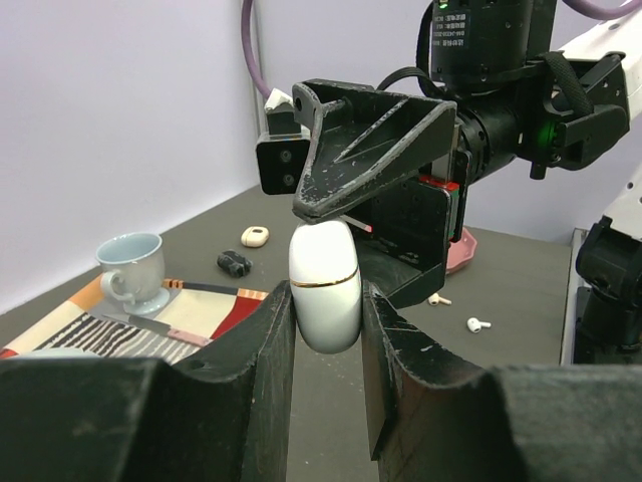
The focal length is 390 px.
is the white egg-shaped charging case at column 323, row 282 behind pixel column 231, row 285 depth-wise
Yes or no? no
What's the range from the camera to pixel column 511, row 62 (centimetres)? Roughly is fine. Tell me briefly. Around 22 cm.
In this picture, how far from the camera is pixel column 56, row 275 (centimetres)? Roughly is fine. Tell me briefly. About 65 cm.
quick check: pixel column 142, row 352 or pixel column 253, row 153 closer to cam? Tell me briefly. Pixel column 142, row 352.
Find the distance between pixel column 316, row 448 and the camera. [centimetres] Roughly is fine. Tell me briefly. Looks like 37 cm.
